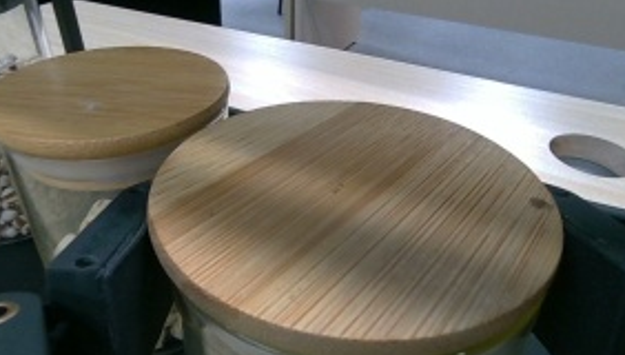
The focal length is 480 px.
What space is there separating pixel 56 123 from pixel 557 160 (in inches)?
11.88

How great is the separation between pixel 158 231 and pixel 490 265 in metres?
0.049

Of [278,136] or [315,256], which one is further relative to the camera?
[278,136]

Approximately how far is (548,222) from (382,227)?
0.089ft

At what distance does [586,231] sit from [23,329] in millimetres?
84

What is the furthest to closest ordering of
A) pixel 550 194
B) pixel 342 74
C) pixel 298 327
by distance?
pixel 342 74, pixel 550 194, pixel 298 327

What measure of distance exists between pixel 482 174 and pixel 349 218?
0.029 m

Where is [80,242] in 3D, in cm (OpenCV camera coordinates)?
(-3.6, 1.0, 7.3)

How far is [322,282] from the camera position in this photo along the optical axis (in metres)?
0.066

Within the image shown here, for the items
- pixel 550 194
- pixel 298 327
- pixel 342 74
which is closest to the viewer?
pixel 298 327

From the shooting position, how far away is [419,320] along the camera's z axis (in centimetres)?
6.1

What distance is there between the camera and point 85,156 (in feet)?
0.394

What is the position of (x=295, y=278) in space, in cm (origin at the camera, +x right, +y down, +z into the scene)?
(-0.2, 1.4, 6.6)

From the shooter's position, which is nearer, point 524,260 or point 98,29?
point 524,260

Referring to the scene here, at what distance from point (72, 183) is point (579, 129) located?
346 millimetres

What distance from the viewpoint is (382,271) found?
6.8 cm

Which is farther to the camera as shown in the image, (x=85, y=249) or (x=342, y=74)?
(x=342, y=74)

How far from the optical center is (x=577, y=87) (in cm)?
204.7

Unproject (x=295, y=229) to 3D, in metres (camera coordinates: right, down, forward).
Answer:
(-0.003, 0.008, 0.074)

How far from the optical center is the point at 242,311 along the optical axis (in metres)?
0.061

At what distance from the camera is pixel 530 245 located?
7.4 cm

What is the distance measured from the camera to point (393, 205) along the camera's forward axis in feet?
0.265

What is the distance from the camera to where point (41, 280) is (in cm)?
20.9
